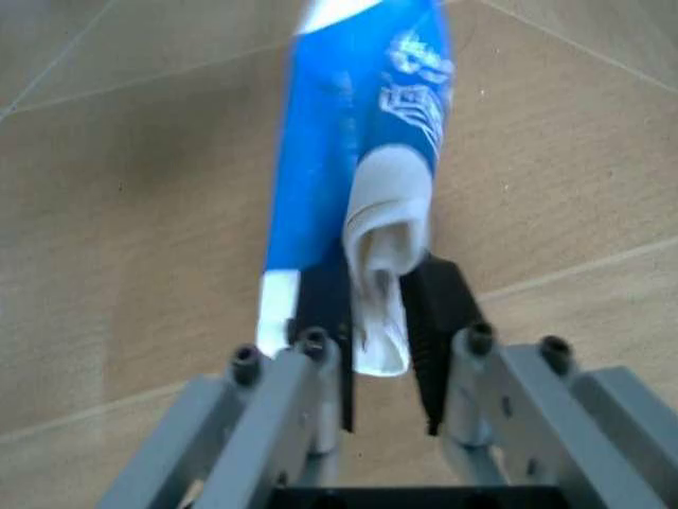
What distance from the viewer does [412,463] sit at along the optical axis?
136mm

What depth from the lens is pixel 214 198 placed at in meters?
0.179

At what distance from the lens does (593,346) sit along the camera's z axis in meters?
0.145

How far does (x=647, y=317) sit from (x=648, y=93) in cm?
10.1

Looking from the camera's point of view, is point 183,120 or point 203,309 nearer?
point 203,309

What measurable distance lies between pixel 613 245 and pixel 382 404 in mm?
125

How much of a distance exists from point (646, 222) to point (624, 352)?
54 mm

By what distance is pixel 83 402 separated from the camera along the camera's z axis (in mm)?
151

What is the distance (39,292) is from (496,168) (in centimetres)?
23.8

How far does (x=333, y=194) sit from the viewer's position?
125 millimetres

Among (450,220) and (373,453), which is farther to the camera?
(450,220)

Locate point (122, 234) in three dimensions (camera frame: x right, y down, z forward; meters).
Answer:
(-0.111, -0.008, 0.176)

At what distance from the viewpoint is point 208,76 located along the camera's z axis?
0.676ft

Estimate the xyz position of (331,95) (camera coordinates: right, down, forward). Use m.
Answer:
(-0.002, -0.046, 0.129)

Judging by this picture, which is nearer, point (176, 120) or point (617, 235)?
point (617, 235)

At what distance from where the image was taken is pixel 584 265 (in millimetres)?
157

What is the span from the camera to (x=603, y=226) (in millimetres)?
162

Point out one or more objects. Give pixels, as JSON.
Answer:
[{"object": "carton", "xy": [360, 203]}]
